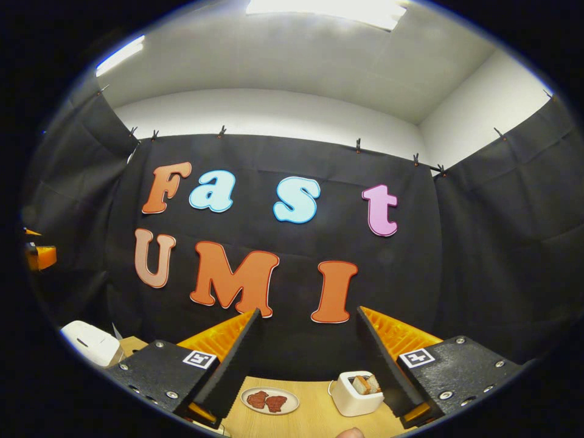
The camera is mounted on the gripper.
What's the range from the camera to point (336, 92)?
about 255 cm
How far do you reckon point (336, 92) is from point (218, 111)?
about 194 cm
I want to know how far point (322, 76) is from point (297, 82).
about 42 cm
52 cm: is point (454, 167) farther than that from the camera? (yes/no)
yes
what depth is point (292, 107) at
about 237 cm
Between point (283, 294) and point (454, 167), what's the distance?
about 126 cm
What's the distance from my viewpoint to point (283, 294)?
about 68 cm
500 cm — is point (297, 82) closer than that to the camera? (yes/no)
yes
